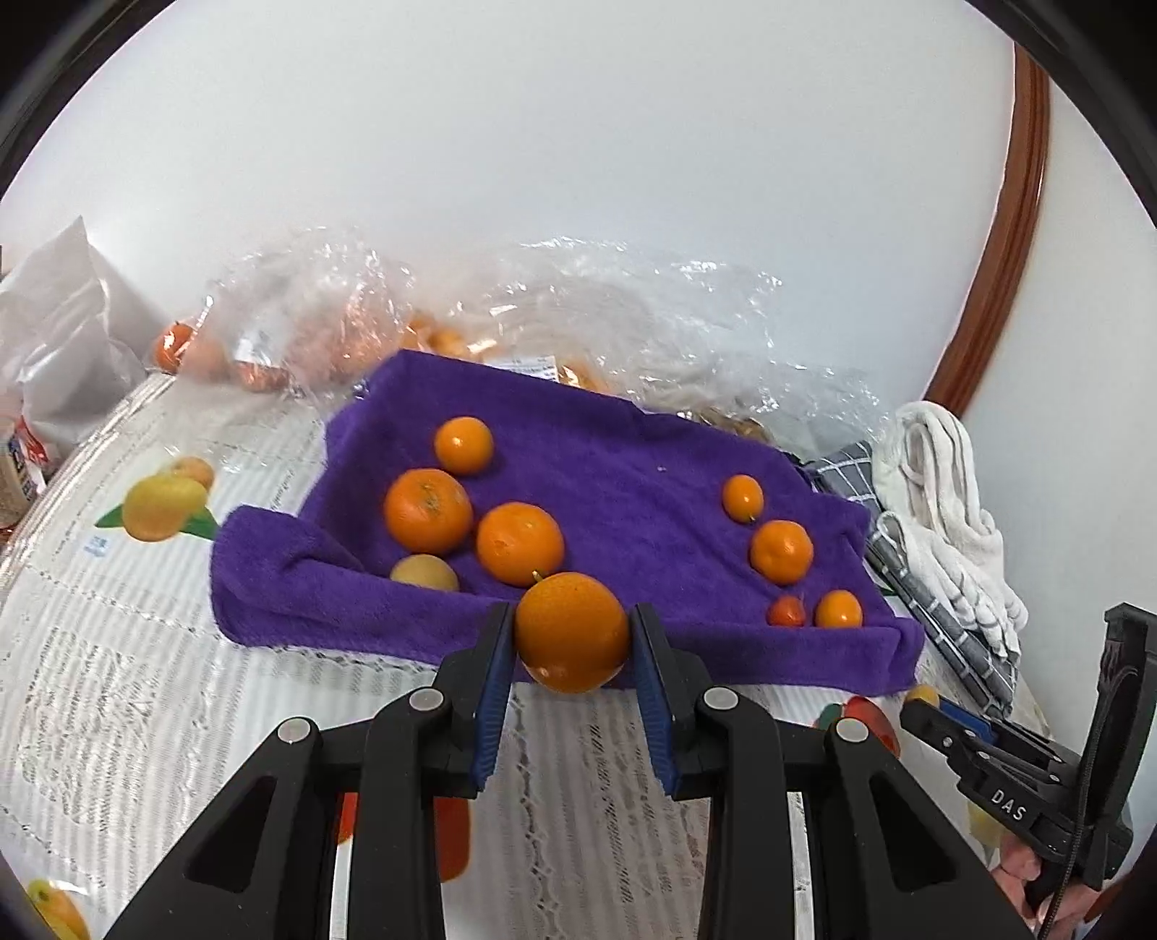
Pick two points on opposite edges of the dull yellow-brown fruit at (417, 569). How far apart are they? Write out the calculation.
Physical size ≈ 2.5 cm
Endpoints: (395, 564), (457, 578)
Apparent size = √((457 - 395)² + (578 - 564)²) = 64 px
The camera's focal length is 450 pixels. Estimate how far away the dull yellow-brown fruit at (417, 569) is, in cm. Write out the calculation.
Distance from the camera = focal length × physical size / apparent size = 450 × 2.5 / 64 = 17.6 cm
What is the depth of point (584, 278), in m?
0.35
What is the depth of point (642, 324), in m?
0.37
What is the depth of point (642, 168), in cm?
32.0
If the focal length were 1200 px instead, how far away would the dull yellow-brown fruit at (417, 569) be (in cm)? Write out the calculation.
Distance from the camera = focal length × physical size / apparent size = 1200 × 2.5 / 64 = 46.9 cm
